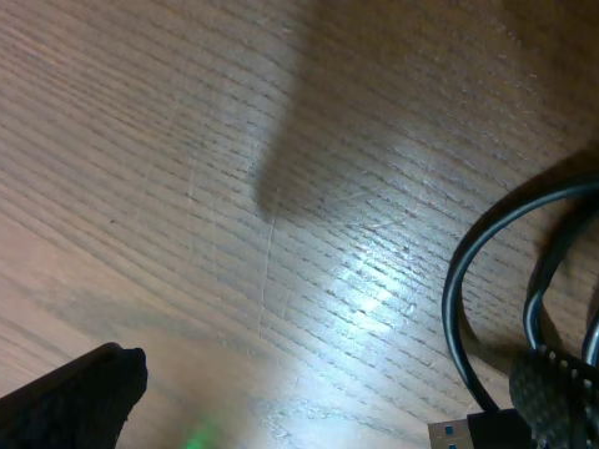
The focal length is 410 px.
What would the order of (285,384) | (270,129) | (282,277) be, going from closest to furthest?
(270,129)
(282,277)
(285,384)

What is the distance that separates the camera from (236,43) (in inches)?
4.16

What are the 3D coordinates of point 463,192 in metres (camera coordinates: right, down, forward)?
(0.043, -0.008, 0.104)

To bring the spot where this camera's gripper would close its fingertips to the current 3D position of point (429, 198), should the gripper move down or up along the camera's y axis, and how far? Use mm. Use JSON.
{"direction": "up", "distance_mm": 41}

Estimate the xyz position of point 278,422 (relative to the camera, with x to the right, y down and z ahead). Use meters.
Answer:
(-0.009, 0.089, 0.182)

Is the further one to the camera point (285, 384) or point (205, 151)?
point (285, 384)

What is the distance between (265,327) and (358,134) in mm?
84

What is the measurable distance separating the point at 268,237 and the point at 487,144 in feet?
0.233

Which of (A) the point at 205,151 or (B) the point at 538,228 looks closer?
(B) the point at 538,228

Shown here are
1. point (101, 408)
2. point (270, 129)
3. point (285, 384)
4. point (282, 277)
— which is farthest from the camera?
point (285, 384)

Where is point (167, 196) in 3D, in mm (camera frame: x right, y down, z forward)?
(-43, -9, 139)

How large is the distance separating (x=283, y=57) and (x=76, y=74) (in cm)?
6.8

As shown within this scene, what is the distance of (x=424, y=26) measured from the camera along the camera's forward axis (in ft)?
0.292

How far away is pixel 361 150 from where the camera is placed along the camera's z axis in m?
0.108

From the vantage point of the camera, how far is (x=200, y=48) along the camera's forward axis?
110mm

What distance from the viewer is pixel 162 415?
21.2 cm

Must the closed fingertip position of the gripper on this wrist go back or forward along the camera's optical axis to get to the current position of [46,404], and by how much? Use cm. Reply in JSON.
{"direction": "back", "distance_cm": 2.3}

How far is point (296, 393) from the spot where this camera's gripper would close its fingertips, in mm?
82

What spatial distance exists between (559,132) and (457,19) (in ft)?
0.116

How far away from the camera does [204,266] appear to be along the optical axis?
149mm

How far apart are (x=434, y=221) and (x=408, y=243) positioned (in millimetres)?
11

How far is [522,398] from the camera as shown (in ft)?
0.320

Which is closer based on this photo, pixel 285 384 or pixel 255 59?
pixel 255 59

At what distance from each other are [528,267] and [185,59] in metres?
0.111

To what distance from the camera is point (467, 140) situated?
98 millimetres

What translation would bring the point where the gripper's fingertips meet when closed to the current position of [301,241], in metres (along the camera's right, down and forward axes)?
(-0.006, -0.029, 0.035)

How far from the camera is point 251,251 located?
13.8 centimetres
